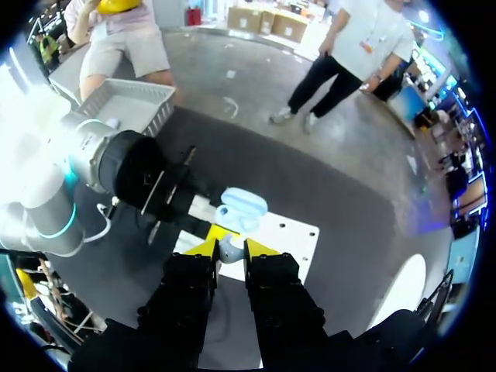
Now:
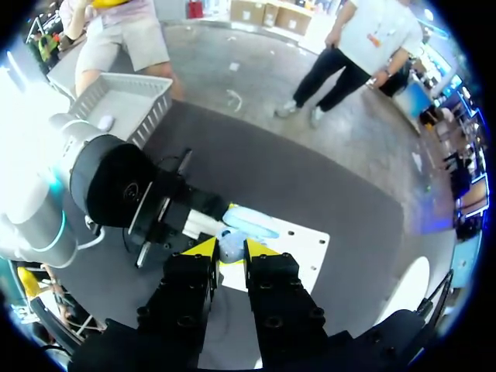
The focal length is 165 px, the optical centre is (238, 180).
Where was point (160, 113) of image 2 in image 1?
[163, 118]
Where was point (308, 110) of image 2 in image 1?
[302, 116]
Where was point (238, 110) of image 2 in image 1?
[234, 116]
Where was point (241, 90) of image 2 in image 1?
[237, 97]
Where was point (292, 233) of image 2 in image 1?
[283, 225]
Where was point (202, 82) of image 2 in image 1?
[200, 89]
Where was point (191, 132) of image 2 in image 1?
[191, 135]
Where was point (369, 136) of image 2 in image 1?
[363, 140]
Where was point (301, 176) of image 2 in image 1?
[292, 175]
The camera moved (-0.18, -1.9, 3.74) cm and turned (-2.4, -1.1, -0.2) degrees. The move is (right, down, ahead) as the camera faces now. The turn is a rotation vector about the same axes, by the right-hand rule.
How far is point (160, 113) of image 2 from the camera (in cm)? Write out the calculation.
Same point in image 1: (163, 118)
Lens distortion: too large to triangulate
Depth by eye ≈ 32.7 cm
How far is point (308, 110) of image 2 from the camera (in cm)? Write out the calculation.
Same point in image 1: (302, 116)
Lens distortion: too large to triangulate
Depth by eye ≈ 124.6 cm
